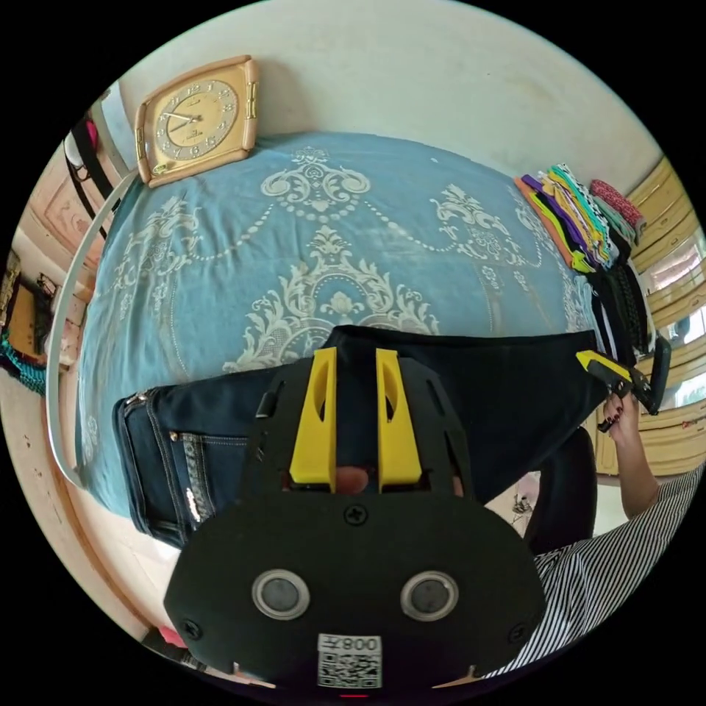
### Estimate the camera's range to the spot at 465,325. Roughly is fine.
43 cm.

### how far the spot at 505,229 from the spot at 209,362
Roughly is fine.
100 cm.

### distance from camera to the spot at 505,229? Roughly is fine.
56 cm.

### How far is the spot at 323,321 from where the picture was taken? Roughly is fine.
39 cm.

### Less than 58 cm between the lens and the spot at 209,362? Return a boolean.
True

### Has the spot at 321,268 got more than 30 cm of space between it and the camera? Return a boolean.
True

